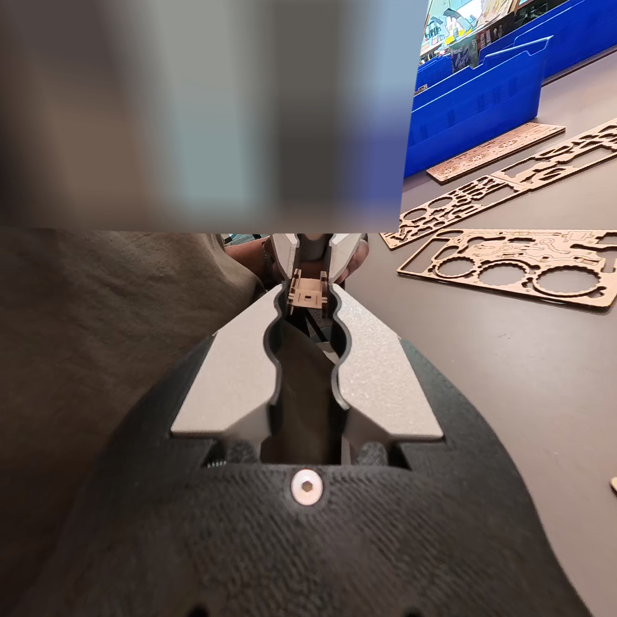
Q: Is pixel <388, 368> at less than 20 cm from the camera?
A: Yes.
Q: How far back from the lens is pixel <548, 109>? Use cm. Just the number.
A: 45
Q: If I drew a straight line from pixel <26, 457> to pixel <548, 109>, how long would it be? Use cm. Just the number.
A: 76
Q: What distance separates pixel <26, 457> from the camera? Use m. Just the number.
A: 0.10
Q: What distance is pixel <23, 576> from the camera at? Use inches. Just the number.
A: 4
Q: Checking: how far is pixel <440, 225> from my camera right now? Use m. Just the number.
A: 0.34
